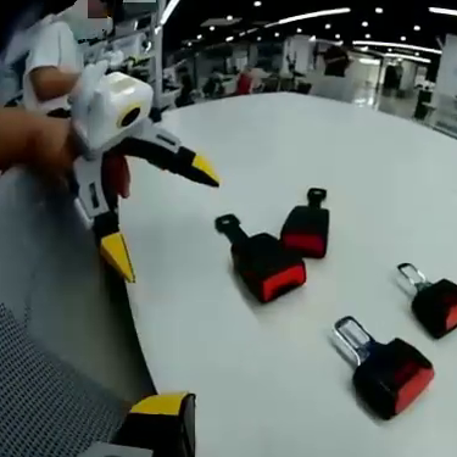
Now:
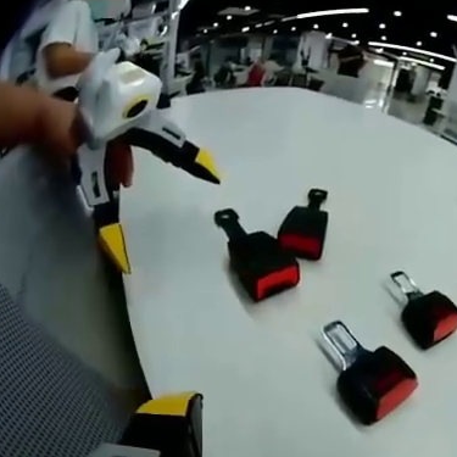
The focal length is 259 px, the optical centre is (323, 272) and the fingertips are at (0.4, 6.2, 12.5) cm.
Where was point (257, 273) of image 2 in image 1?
[261, 274]
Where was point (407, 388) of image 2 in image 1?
[424, 379]
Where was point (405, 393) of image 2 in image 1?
[422, 384]
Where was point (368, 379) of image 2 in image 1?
[384, 373]
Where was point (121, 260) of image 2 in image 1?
[124, 268]
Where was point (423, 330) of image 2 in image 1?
[435, 320]
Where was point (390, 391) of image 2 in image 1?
[407, 383]
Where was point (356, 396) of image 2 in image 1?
[373, 390]
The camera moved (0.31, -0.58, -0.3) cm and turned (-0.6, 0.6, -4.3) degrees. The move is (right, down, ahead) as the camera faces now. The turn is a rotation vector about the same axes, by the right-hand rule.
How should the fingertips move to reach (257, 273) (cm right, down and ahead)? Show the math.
Match in image 1: (261, 274)
Lens distortion: small
With the camera's turn undone = (261, 274) rotated by (0.6, -0.6, 4.3) degrees = (258, 267)
Disparity in y = 267 − 273 = -6 px, too small to triangulate
Estimated depth ≈ 22.3 cm
Right of the camera = (x − centre x) × depth / focal length = (257 − 323) × 22.3 / 259 = -5.7 cm
Down from the camera = (y − centre y) × depth / focal length = (273 − 272) × 22.3 / 259 = 0.1 cm
From the fingertips = (right, down, depth) − fingertips = (-5.7, 0.1, 22.3) − (0.4, 6.2, 12.5) = (-6.1, -6.1, 9.8) cm
Is that point where the fingertips would close? no
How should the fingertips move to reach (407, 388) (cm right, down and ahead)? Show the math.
Match in image 1: (424, 379)
Lens distortion: too large to triangulate
Estimated depth ≈ 18.2 cm
Right of the camera ≈ 6.6 cm
Down from the camera ≈ 9.1 cm
From the fingertips = (right, down, depth) − fingertips = (6.6, 9.1, 18.2) − (0.4, 6.2, 12.5) = (6.2, 2.9, 5.7) cm
Is that point where the fingertips would close? no
